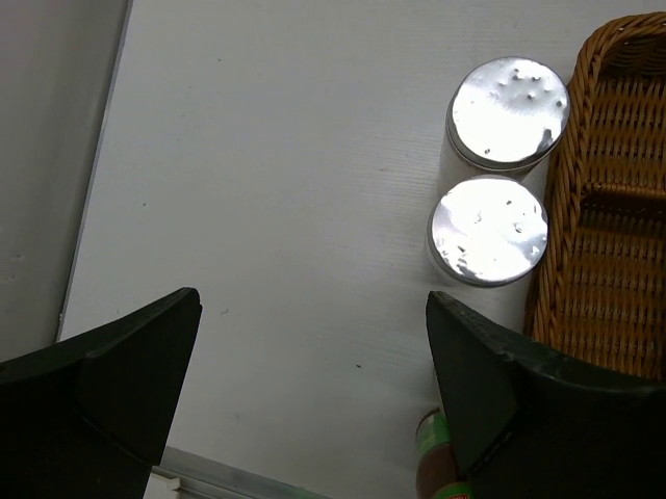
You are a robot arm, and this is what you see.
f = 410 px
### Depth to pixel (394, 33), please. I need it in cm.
37.6 centimeters

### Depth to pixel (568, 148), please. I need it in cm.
28.1 centimeters

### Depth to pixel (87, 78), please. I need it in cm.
46.0 centimeters

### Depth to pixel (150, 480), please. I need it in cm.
37.6 centimeters

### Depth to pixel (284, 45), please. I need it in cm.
40.0 centimeters

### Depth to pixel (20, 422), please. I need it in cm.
6.5 centimeters

